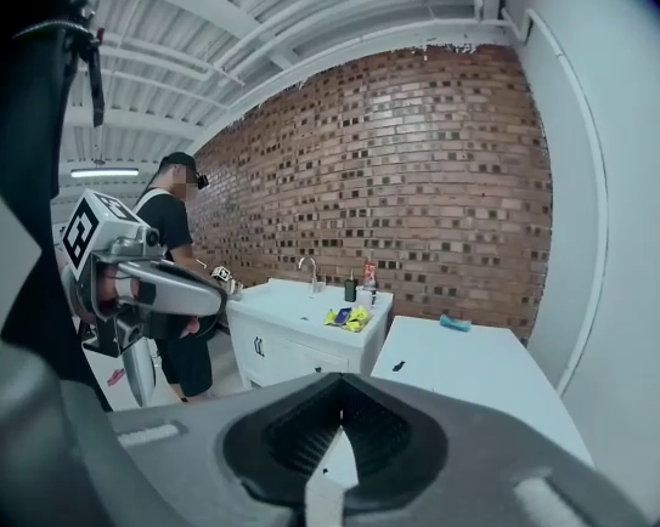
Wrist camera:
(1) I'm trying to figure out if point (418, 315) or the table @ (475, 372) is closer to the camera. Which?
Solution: table @ (475, 372)
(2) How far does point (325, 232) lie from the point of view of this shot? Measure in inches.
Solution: 48.6
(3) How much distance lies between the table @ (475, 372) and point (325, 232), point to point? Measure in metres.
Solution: 1.104
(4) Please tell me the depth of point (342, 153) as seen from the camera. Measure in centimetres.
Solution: 110.9
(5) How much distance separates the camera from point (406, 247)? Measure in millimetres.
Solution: 974
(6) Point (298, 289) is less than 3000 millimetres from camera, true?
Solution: yes
